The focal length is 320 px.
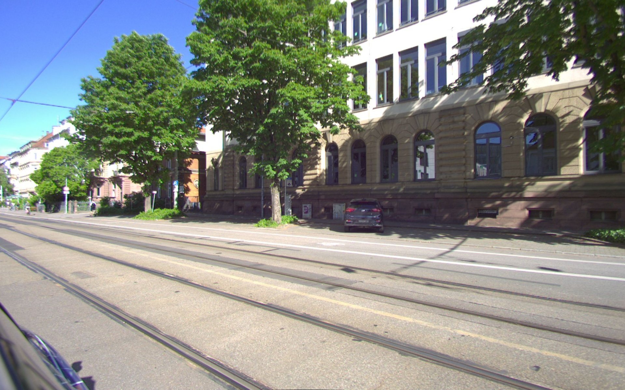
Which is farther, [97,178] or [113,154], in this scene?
[97,178]

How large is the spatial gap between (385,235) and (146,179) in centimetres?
2298

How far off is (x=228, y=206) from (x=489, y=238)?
22909 millimetres

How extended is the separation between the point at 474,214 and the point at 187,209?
30219 mm

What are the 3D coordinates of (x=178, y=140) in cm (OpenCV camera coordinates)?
(-1079, -432, 2716)

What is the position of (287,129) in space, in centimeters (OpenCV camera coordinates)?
(-101, -322, 1674)

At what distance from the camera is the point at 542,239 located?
38.1ft

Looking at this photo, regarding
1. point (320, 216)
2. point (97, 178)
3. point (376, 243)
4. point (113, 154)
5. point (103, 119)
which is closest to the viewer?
point (376, 243)

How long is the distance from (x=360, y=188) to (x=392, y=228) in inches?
203

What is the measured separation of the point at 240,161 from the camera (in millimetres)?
30275

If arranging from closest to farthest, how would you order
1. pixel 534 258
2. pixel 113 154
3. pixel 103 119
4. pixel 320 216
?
pixel 534 258 → pixel 320 216 → pixel 103 119 → pixel 113 154

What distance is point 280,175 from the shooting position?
18.1m

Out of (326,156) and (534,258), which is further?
(326,156)

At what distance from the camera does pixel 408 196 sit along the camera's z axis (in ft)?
62.6

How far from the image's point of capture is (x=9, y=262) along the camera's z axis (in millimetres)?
7761

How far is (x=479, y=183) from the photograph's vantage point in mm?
16894

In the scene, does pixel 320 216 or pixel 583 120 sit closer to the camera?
pixel 583 120

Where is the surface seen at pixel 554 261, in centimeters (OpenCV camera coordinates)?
(589, 157, 774)

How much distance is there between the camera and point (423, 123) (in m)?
18.8

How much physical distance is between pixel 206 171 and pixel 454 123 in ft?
82.3

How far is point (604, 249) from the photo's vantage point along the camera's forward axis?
370 inches

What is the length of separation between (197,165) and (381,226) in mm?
30967

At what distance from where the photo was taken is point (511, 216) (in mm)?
15768
